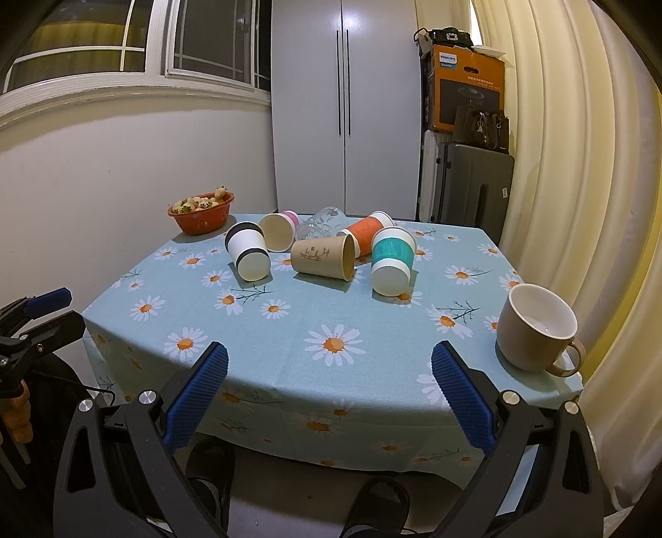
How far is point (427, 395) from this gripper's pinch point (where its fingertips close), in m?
0.151

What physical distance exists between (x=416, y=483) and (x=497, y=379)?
0.431 m

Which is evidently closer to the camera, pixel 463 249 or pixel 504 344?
pixel 504 344

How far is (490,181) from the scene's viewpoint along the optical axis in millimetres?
1000

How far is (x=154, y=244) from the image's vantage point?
30.88 inches

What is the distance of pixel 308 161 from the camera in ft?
5.348

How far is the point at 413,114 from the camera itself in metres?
1.331

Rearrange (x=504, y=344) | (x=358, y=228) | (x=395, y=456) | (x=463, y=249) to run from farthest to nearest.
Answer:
(x=463, y=249)
(x=358, y=228)
(x=395, y=456)
(x=504, y=344)

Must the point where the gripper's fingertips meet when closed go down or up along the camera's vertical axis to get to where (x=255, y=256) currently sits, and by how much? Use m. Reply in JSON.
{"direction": "up", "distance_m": 0.064}

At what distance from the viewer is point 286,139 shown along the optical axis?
157.0 cm

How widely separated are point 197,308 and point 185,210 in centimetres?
30.6

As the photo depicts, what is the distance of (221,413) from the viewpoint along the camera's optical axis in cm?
29.7

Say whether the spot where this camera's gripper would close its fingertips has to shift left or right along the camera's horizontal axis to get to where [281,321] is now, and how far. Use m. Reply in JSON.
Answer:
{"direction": "left", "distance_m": 0.060}

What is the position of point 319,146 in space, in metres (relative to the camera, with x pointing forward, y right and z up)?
(1.564, -0.054, 0.867)

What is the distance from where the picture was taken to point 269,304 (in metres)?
0.347

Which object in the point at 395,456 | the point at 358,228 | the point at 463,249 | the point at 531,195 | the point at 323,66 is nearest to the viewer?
the point at 395,456

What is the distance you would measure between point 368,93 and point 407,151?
46.6cm

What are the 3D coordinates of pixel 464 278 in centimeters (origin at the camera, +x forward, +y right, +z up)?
(38.8, 23.2, -0.5)

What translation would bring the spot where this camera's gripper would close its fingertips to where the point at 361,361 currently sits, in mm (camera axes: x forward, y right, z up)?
(129, 35, -55)

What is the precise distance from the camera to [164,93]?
0.611 m

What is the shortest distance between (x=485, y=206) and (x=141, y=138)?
4.966ft

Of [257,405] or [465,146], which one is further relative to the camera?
[465,146]

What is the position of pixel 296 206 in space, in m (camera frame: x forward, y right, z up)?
(1.826, -0.234, 0.506)

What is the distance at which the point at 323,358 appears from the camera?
0.264 meters

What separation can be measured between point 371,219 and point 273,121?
151.0 cm

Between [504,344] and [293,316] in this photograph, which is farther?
[293,316]

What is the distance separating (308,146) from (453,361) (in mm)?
1753
